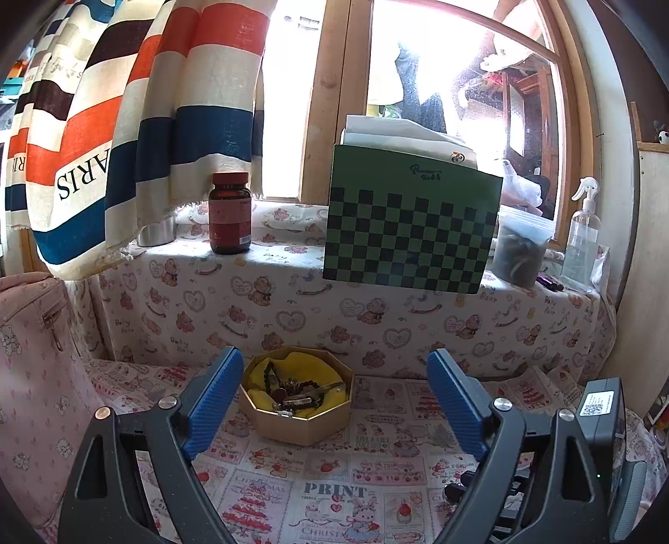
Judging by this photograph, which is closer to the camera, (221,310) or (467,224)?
(467,224)

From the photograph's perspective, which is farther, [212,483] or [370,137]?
[370,137]

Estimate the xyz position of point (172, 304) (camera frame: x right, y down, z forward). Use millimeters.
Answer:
(-223, 34, 306)

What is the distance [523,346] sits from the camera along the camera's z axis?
30.6cm

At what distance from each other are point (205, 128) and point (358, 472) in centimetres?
37.4

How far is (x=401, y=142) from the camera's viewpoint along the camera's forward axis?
233mm

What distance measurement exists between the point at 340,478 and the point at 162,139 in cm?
36.5

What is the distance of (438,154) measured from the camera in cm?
23.4

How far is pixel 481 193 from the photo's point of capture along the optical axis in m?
0.214

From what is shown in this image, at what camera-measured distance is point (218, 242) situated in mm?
295

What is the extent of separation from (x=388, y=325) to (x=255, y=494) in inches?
9.32

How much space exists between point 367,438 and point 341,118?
0.452 metres

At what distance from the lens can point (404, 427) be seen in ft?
0.797

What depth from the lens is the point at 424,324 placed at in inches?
11.84

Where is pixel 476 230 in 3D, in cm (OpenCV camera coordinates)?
(14.6, -4.9, 22.9)

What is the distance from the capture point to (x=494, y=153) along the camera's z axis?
0.809 m

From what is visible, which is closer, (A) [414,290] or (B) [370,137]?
(B) [370,137]
